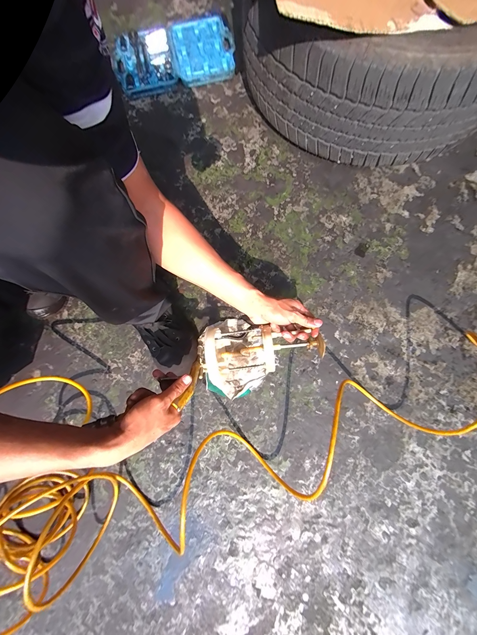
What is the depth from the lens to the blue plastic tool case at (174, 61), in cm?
73.8
